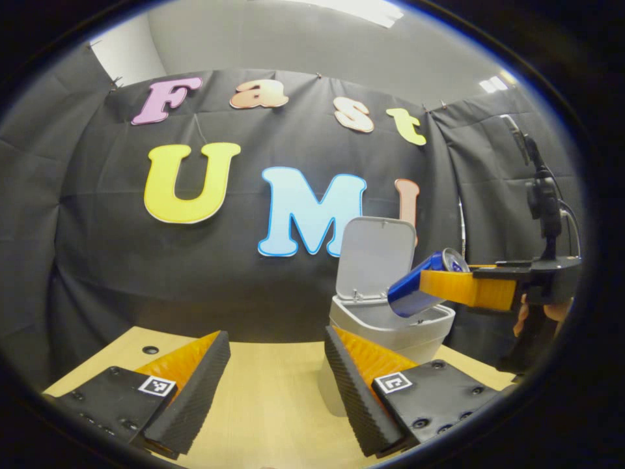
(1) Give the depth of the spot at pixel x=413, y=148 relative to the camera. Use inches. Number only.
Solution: 37.6
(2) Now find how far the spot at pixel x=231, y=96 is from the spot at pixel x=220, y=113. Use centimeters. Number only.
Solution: 13.2
